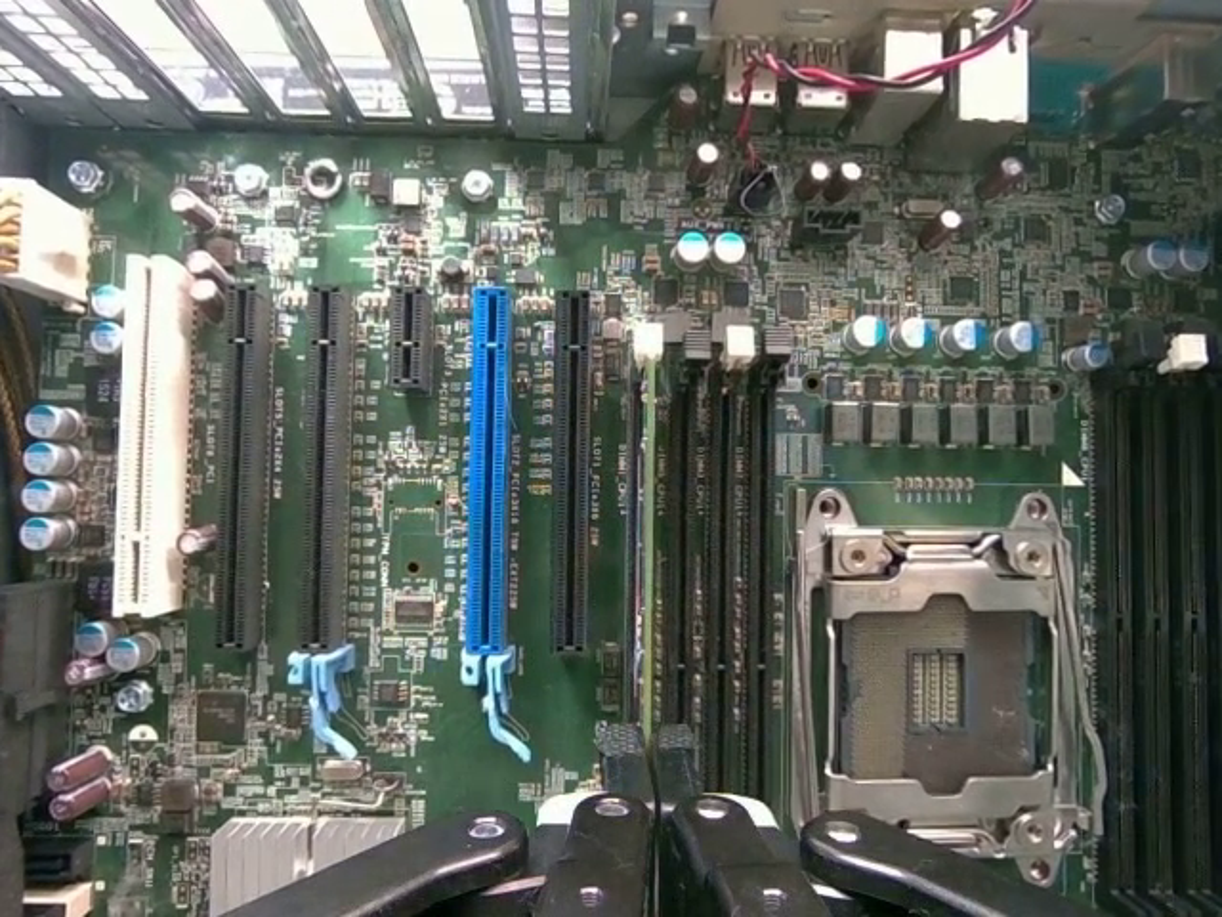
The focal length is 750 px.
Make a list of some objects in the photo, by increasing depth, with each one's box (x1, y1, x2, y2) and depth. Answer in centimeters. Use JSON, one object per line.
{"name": "cylindrical capacitor", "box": [48, 778, 113, 821], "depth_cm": 17.5}
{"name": "cylindrical capacitor", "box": [19, 516, 78, 552], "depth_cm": 18.0}
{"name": "white PCI slot", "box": [113, 256, 193, 619], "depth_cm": 18.0}
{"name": "cylindrical capacitor", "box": [21, 480, 80, 514], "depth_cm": 18.0}
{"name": "cylindrical capacitor", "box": [105, 632, 160, 674], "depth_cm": 18.1}
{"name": "cylindrical capacitor", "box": [23, 441, 82, 478], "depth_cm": 18.1}
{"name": "cylindrical capacitor", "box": [25, 405, 84, 441], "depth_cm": 18.2}
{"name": "cylindrical capacitor", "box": [170, 187, 220, 233], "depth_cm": 18.2}
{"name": "cylindrical capacitor", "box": [46, 745, 115, 793], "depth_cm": 18.2}
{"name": "black PCIe slot", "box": [214, 285, 273, 650], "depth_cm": 18.2}
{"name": "black PCIe slot", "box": [298, 287, 353, 648], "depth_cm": 18.4}
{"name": "cylindrical capacitor", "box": [685, 141, 720, 187], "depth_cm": 18.8}
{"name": "black PCIe slot", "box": [552, 292, 592, 653], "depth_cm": 19.0}
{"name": "cylindrical capacitor", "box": [672, 231, 710, 271], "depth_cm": 19.1}
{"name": "cylindrical capacitor", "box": [890, 317, 934, 357], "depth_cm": 19.2}
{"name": "cylindrical capacitor", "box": [918, 208, 964, 252], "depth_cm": 19.2}
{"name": "cylindrical capacitor", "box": [842, 315, 886, 355], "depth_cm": 19.2}
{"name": "cylindrical capacitor", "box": [938, 319, 985, 359], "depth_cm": 19.3}
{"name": "cylindrical capacitor", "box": [993, 321, 1039, 359], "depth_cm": 19.4}
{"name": "cylindrical capacitor", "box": [1121, 241, 1178, 279], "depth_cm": 19.7}

